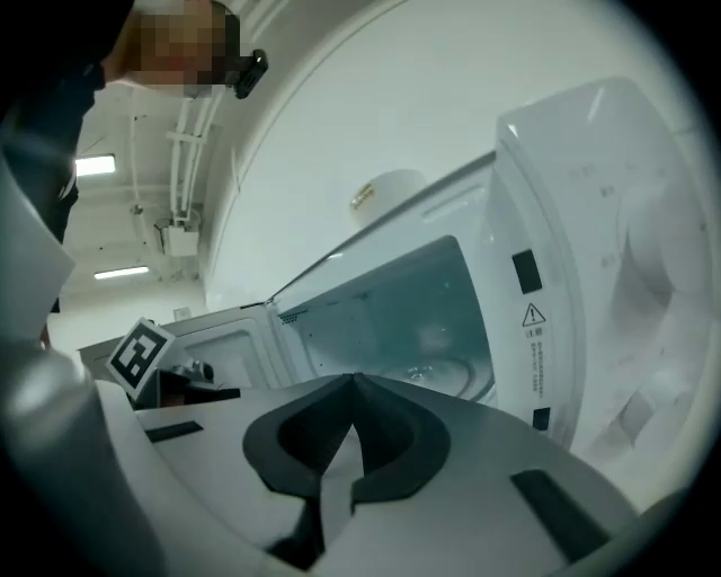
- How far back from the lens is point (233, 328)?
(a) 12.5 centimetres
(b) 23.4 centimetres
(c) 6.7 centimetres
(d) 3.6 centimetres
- b
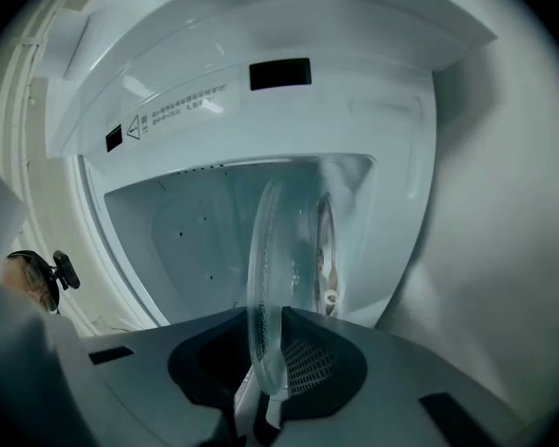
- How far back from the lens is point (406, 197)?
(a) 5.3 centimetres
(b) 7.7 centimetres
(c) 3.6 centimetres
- a
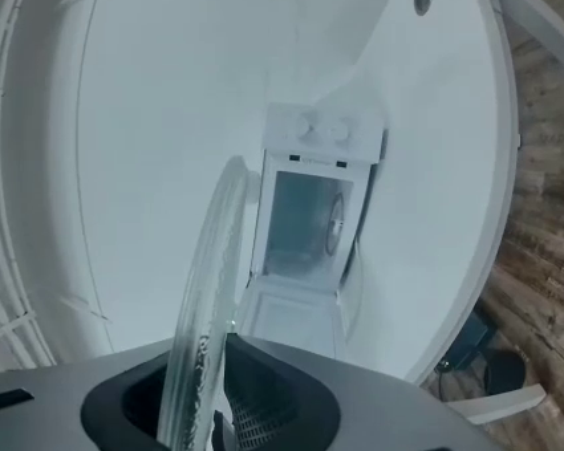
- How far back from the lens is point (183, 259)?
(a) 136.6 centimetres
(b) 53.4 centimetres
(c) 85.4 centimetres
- c
